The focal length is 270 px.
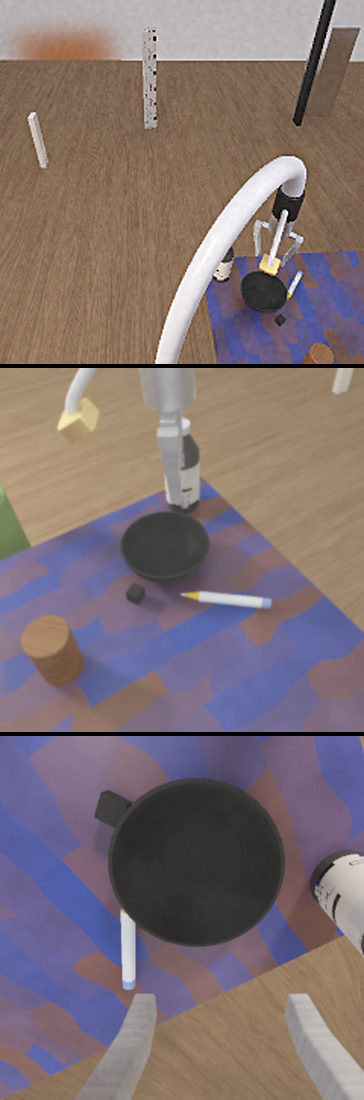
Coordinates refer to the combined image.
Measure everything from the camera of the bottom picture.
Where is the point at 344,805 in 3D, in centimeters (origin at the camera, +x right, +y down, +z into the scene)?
(14.1, -9.7, 22.2)

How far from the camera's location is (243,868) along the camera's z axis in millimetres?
245

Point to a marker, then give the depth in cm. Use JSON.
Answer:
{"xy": [127, 951], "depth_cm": 29.4}

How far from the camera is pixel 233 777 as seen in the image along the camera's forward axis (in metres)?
0.217

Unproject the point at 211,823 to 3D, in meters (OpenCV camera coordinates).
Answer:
(0.027, -0.082, 0.232)

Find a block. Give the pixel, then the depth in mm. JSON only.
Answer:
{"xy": [111, 808], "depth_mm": 217}

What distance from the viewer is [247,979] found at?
32.6cm

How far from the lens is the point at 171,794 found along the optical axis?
0.659 feet

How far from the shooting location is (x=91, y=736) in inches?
8.32

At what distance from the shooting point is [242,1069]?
1.820 m

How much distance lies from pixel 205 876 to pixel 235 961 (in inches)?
4.53

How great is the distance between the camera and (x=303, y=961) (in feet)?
4.376

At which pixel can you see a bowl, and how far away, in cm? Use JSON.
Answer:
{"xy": [196, 861], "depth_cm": 25.1}

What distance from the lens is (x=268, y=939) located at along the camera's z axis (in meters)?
0.296
